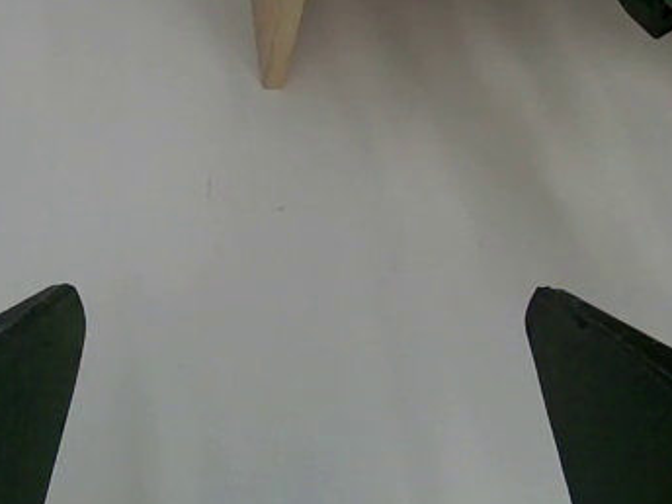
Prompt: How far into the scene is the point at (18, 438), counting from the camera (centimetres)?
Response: ~11.6 centimetres.

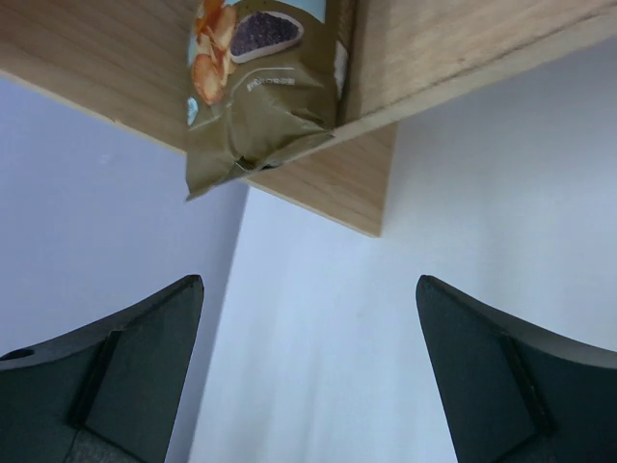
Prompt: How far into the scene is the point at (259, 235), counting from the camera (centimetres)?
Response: ~72.7 centimetres.

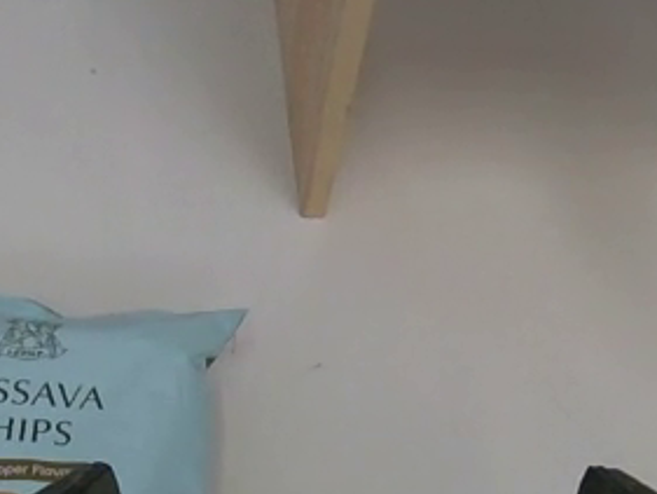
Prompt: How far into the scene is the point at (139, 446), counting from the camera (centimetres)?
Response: ~36.8 centimetres.

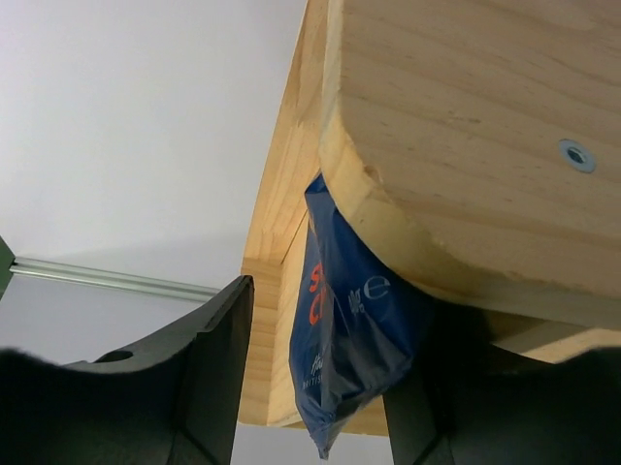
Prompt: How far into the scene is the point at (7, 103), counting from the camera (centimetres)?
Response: ~48.8 centimetres.

